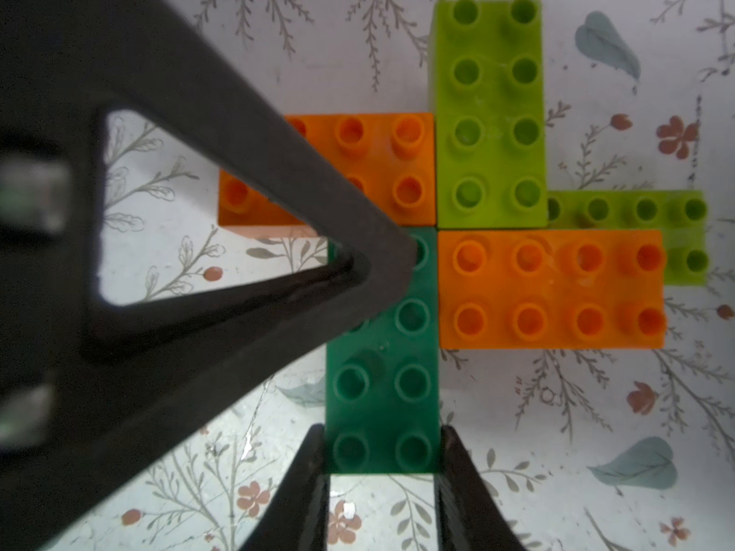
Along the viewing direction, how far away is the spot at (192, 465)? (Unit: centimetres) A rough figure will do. 13 cm.
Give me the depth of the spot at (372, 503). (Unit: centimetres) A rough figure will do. 13 cm.
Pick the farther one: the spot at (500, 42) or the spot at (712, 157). The spot at (712, 157).
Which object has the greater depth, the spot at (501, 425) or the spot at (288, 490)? The spot at (501, 425).
